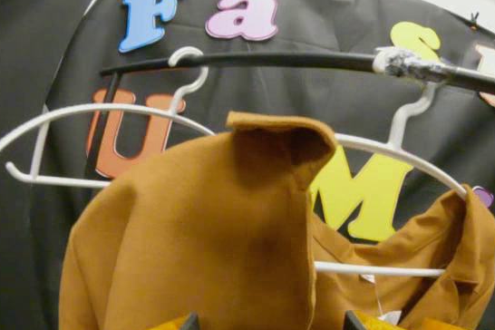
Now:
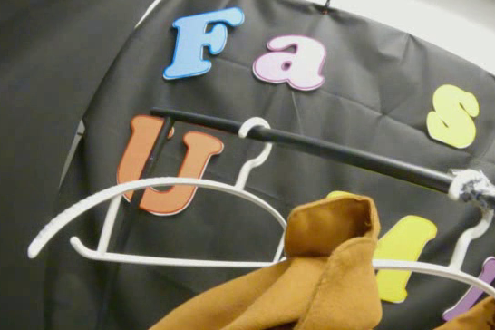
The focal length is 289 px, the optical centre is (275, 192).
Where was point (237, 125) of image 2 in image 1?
[169, 58]
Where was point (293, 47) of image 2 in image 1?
[243, 4]
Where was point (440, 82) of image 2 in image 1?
[396, 19]
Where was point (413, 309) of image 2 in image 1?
hidden
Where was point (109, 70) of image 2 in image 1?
[67, 54]
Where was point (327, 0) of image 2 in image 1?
out of view
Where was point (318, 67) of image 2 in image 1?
[270, 18]
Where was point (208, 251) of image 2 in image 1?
hidden
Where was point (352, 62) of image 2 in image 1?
[304, 10]
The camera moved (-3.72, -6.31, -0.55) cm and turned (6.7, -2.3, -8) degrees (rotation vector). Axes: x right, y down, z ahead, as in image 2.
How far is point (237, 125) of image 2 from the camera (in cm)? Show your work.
Same point in image 1: (169, 58)
Lens distortion: too large to triangulate
Estimated depth ≈ 30.0 cm
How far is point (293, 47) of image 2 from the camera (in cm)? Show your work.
Same point in image 1: (243, 4)
Lens distortion: too large to triangulate
Estimated depth ≈ 75.5 cm
